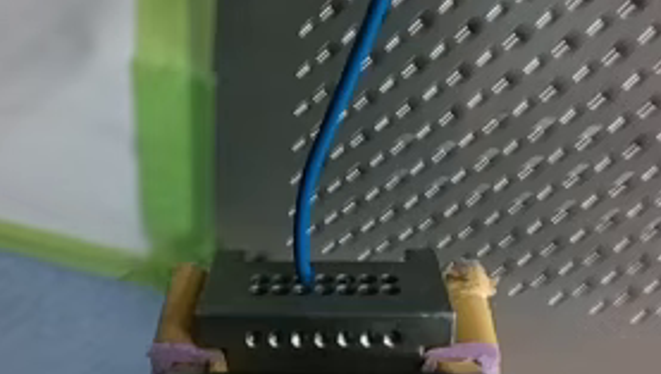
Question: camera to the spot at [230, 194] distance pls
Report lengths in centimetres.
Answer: Approx. 38.5 centimeters

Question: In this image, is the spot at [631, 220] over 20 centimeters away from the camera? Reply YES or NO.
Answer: YES

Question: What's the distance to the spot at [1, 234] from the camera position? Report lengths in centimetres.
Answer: Approx. 44.5 centimeters

